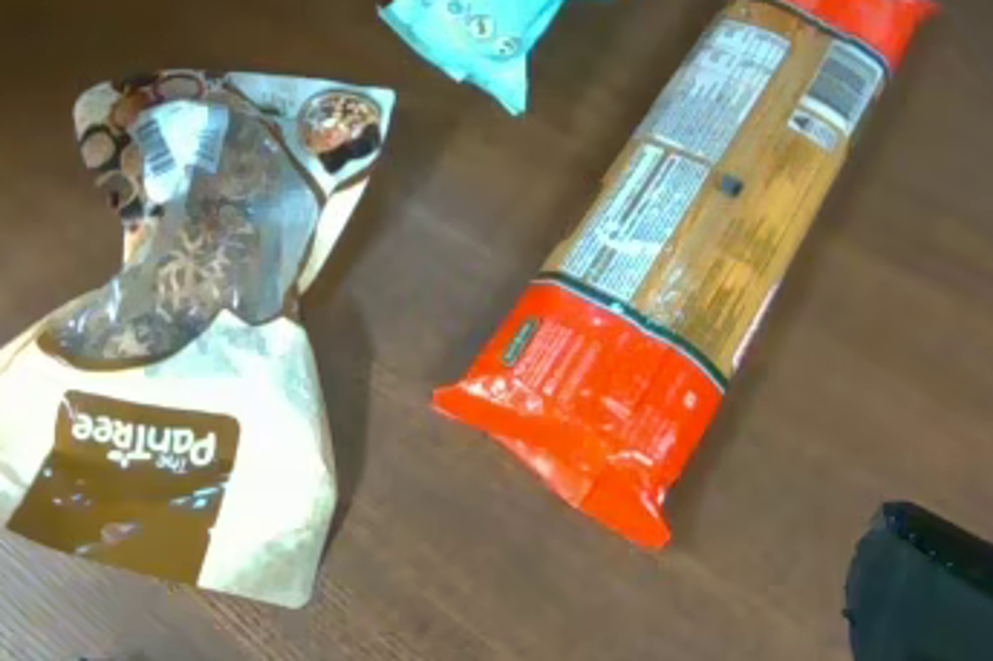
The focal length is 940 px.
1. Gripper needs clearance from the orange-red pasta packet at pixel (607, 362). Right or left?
Left
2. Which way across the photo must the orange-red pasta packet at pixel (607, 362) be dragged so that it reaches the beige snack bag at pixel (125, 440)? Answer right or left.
Left
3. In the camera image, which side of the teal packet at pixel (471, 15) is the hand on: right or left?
Left
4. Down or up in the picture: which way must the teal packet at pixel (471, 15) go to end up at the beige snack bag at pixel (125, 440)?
Down
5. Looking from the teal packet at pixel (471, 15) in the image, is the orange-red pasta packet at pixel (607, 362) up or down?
Down
